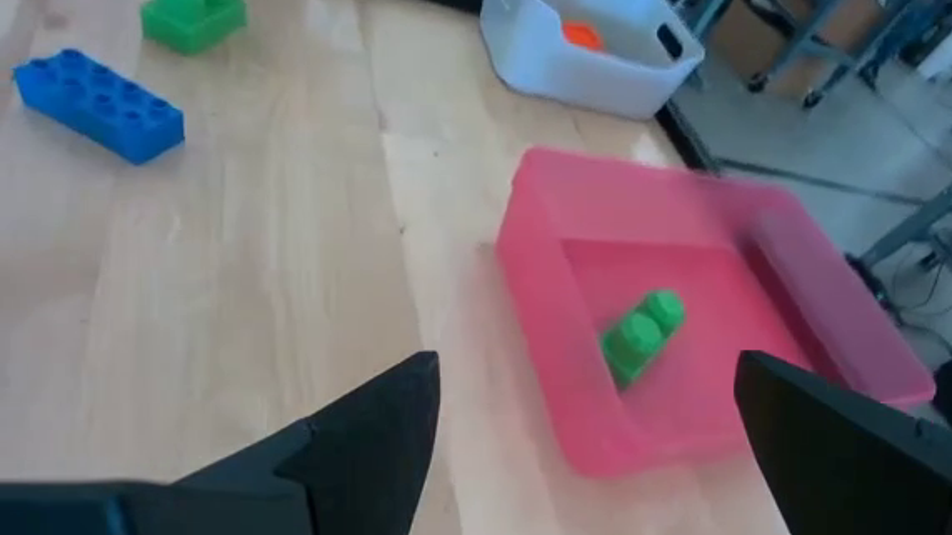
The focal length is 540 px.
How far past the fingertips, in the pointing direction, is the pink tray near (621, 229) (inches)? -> 10.8 in
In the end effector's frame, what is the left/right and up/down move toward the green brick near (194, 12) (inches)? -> 8.4 in to the left, 3.6 in up
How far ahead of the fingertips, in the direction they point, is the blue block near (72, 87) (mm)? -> 175 mm
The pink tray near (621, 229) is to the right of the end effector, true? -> yes
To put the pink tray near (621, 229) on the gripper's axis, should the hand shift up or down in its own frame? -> down
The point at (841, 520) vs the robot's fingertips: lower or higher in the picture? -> lower
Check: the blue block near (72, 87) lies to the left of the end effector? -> yes
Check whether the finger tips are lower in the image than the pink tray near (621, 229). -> yes
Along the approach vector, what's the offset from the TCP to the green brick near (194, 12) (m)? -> 0.257 m
